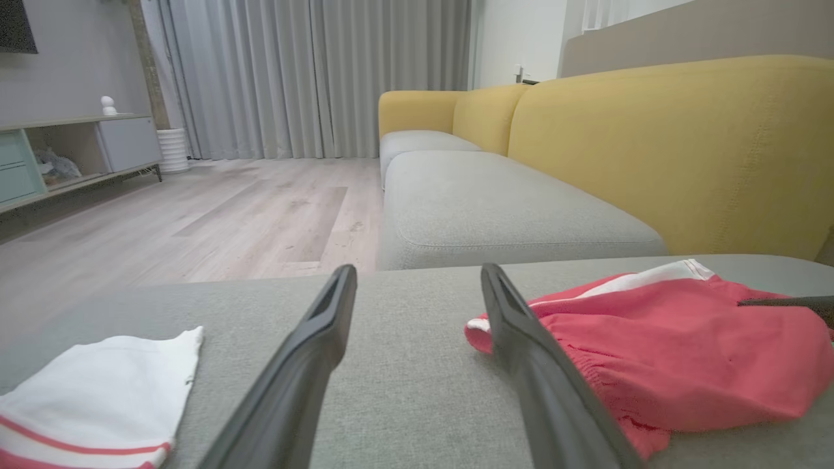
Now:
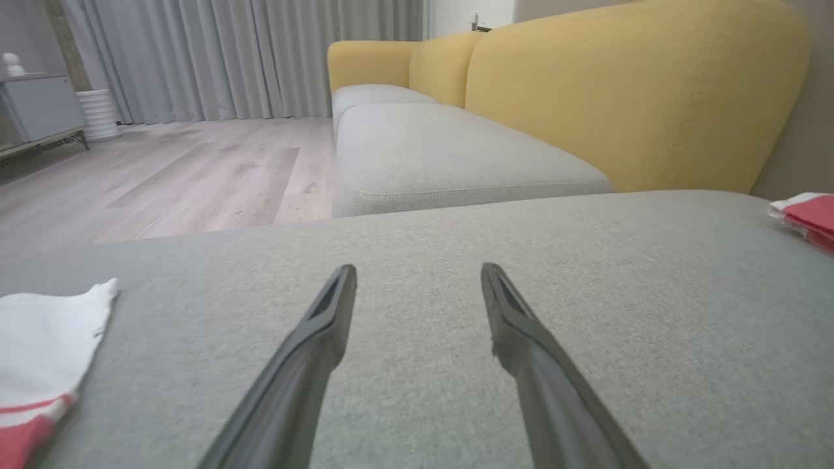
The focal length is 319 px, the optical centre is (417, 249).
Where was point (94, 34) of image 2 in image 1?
[176, 80]
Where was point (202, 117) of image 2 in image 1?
[262, 155]
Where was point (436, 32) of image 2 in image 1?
[481, 82]
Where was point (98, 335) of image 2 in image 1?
[188, 382]
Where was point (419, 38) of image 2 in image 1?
[465, 86]
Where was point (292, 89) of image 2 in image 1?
[344, 132]
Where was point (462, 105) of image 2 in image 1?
[506, 153]
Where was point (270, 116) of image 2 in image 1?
[322, 156]
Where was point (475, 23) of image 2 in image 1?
[520, 76]
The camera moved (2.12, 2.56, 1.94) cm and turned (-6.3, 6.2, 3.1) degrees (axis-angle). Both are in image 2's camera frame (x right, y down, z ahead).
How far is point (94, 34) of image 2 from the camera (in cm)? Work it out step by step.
Same point in image 1: (176, 80)
Lens distortion: too large to triangulate
Estimated depth ≈ 252.7 cm
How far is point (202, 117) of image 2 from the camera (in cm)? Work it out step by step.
Same point in image 1: (262, 155)
Lens distortion: small
Corrected for the turn = (262, 155) rotated by (6.3, -6.2, -3.1) degrees = (203, 118)
Shift in x = 203 - 202 = 1 px, too small to triangulate
Estimated depth ≈ 304.0 cm
